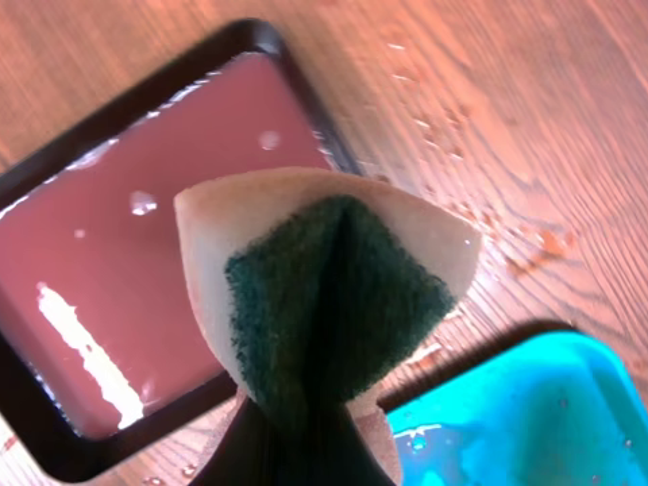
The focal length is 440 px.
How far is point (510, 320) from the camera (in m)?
0.306
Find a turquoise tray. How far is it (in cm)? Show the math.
Position in the image: (537, 420)
Endpoints: (397, 409), (644, 409)
Apparent size = 644 - 397 = 247 px
Actual size: about 16.7 cm
Distance from the camera = focal length * actual size / apparent size = 440 * 16.7 / 247 = 29.7 cm
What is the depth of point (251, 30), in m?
0.254
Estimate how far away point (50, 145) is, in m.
0.255
